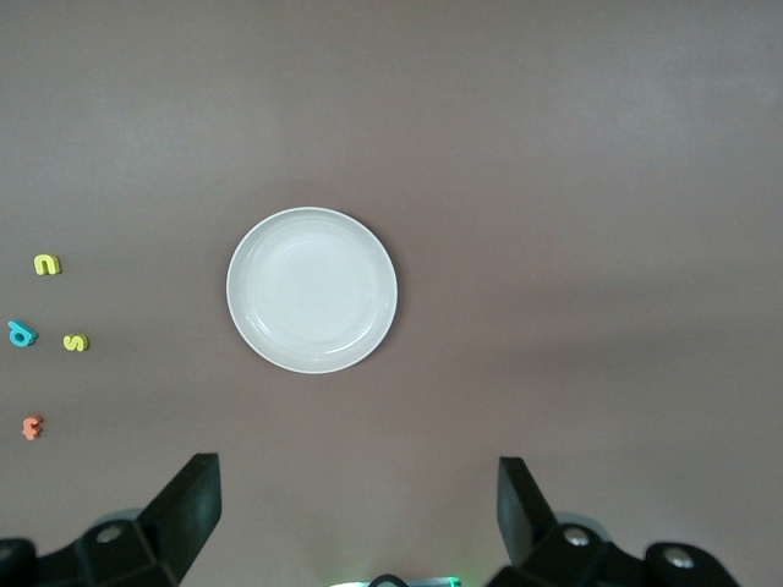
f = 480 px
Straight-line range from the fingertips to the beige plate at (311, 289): 421 mm.
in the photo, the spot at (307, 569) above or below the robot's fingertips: Below.
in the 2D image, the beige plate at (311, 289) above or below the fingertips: Above.
